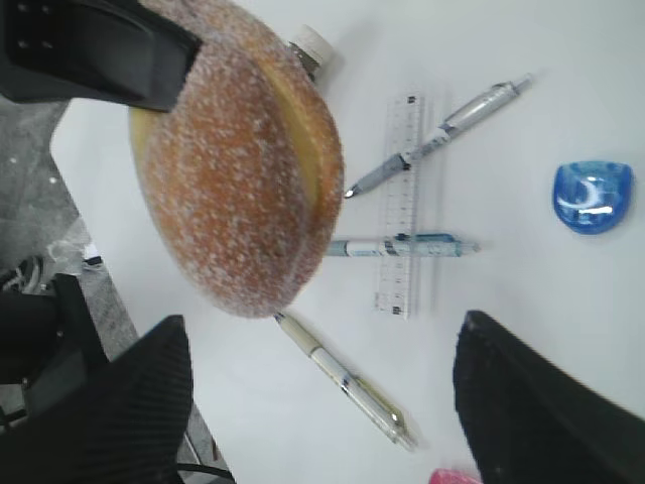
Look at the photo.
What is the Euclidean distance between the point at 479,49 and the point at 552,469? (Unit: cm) About 31.7 cm.
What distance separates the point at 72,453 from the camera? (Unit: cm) About 6.7 cm.
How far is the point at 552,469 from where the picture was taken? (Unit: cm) About 7.4 cm.
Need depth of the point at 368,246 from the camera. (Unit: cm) About 35.2 cm.
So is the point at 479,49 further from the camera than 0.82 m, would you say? No.
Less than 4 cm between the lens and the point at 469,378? No.
